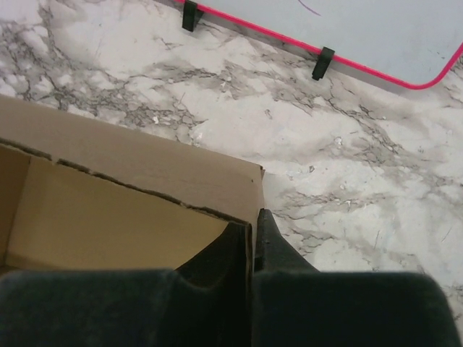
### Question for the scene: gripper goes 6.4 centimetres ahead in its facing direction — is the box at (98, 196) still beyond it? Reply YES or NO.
YES.

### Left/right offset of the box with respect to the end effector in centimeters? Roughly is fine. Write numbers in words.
Left: eighteen centimetres.

